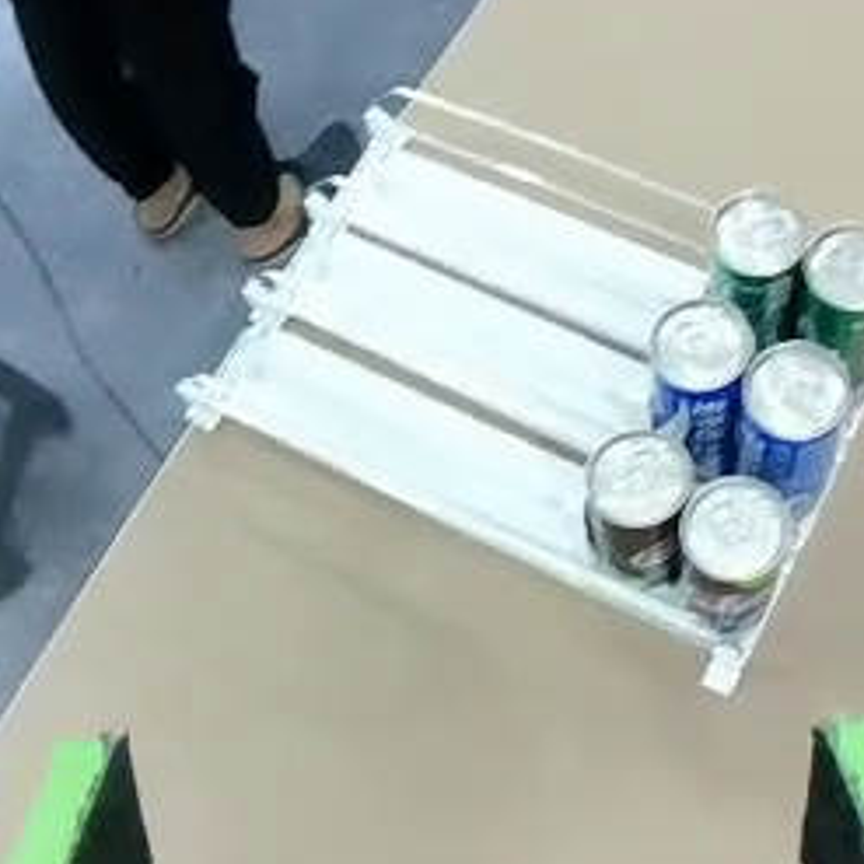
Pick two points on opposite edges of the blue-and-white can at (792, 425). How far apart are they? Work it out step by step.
Actual size ≈ 5.0 cm
Edge pixels: (744, 413), (842, 438)
Size in the image = √((842 − 744)² + (438 − 413)²) = 101 px
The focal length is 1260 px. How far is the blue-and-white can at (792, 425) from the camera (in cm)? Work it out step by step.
Depth = focal length × actual size / size in the image = 1260 × 5.0 / 101 = 62.4 cm
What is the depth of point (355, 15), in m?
2.130
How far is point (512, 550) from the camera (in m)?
0.721
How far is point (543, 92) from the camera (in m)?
0.871
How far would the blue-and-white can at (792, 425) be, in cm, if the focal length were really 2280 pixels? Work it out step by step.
Depth = focal length × actual size / size in the image = 2280 × 5.0 / 101 = 112.9 cm
